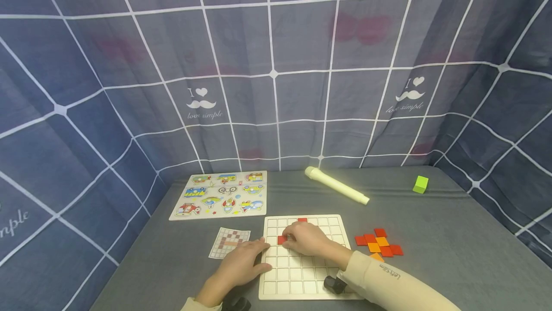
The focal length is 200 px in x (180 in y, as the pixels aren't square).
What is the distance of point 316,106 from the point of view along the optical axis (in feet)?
2.006

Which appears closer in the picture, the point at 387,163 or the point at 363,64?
the point at 363,64

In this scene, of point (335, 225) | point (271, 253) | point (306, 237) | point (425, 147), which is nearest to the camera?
point (306, 237)

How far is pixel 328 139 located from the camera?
0.692 meters

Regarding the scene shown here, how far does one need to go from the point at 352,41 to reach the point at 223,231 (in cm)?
65.7

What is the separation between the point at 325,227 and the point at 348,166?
0.302 metres

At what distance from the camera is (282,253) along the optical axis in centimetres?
49.7

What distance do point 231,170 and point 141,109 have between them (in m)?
0.368

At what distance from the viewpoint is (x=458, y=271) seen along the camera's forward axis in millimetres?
440

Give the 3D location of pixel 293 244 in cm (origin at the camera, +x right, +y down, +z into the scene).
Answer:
(3.7, 23.4, 47.1)

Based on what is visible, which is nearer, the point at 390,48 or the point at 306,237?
the point at 306,237

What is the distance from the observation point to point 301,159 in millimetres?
757

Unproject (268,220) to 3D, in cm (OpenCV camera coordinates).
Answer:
(-2.9, 21.3, 58.5)

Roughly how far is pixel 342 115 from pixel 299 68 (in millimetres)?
209

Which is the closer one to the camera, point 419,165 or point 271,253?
point 271,253

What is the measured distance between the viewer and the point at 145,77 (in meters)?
0.525

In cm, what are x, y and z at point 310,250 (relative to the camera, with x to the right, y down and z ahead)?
(6.8, 22.7, 42.8)

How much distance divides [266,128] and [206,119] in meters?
0.197

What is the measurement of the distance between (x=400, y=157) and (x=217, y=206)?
26.41 inches

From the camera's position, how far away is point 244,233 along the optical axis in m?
0.551

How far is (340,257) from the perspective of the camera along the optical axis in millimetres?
391

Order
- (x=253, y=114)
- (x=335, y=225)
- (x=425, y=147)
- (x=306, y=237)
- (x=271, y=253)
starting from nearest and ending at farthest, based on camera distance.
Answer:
(x=306, y=237)
(x=271, y=253)
(x=335, y=225)
(x=253, y=114)
(x=425, y=147)

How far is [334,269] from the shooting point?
0.458 m
